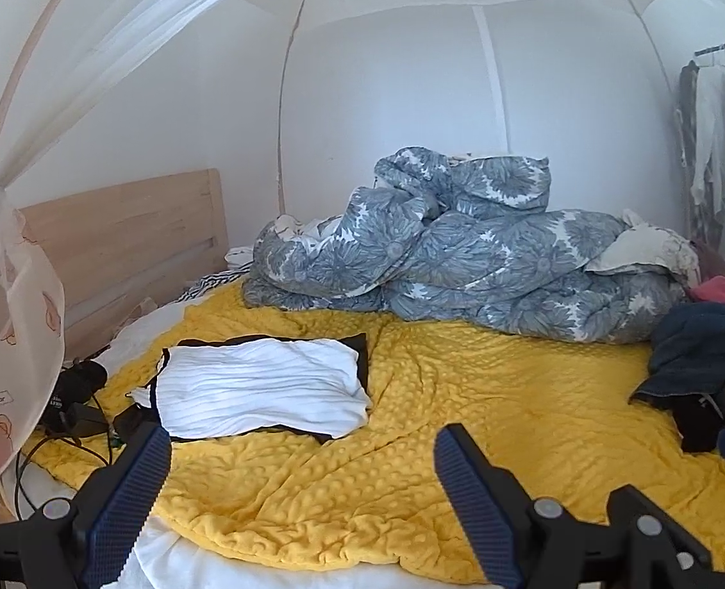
Okay, the spot at <145, 261> versus the spot at <459, 368>: which one's closer to the camera?
spot at <459, 368>
From where this photo was taken, how far away is the spot at <283, 103>, in centimeters? Round it. Leave out the unit.
136
So how far away from us is the spot at <490, 373> in this picture, in centimeters? Round it. Leave out the unit.
67
Of the two, the spot at <88, 225> and the spot at <154, 292>, which one is farther back?
spot at <154, 292>
Tell me the distance between the spot at <154, 292> and the spot at <490, 373>. Answer in centimeters. Round it. Leave out the unit.
106
Depth estimate for the spot at <443, 197>, please. Answer in centimeters. Round it. Leave out the unit.
93
